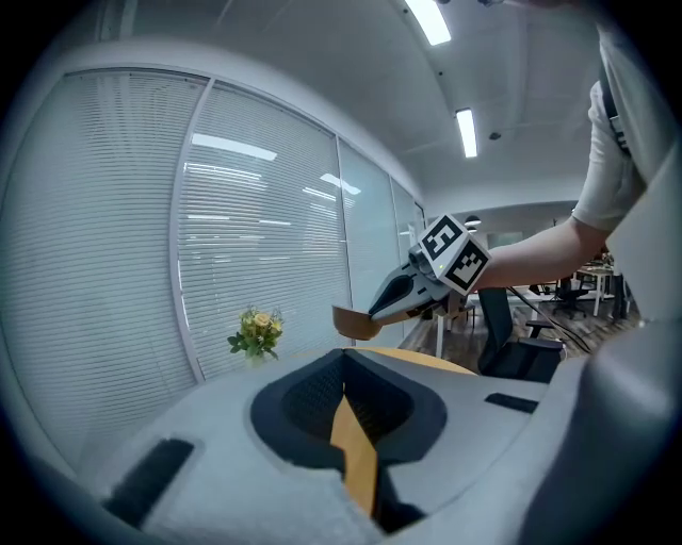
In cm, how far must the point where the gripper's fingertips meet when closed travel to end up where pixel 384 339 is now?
179.3

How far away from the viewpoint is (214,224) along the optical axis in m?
0.613

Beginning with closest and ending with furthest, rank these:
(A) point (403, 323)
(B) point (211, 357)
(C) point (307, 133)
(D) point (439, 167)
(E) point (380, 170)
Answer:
(B) point (211, 357)
(C) point (307, 133)
(E) point (380, 170)
(A) point (403, 323)
(D) point (439, 167)

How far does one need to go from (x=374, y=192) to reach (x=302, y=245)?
1.155 meters

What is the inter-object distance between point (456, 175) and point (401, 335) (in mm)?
3557

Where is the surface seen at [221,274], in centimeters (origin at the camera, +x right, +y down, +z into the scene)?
(-54.4, 1.4, 63.7)

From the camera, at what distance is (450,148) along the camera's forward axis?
2232 millimetres

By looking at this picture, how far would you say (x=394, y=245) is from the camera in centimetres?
194.5

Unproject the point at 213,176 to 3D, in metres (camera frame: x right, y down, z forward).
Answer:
(-0.610, -0.459, 0.588)

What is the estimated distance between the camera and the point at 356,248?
4.418 ft

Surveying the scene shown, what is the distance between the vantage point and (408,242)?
7.727ft

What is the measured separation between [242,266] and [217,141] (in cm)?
68.8

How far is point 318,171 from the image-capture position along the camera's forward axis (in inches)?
42.18

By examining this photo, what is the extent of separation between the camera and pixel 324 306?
1081mm

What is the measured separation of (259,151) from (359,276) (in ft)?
3.785

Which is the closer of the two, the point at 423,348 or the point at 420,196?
the point at 423,348

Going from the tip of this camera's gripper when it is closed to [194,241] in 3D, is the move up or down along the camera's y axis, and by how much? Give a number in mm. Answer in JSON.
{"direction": "up", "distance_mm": 184}

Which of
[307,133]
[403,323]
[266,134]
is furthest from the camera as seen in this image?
[403,323]

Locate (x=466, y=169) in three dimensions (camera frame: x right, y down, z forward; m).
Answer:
(2.732, -2.206, 2.609)

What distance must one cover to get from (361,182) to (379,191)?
1.211 ft

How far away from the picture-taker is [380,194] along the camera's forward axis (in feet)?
5.773

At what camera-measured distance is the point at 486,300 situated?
0.727 meters

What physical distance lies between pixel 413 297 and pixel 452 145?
3.588 m

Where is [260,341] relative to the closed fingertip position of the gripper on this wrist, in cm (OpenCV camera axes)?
(-21.7, 13.2, 26.8)

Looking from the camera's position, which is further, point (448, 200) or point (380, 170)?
point (448, 200)

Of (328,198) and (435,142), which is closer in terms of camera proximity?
(328,198)

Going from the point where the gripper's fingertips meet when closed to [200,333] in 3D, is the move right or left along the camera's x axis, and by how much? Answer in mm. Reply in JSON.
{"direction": "left", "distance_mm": 621}
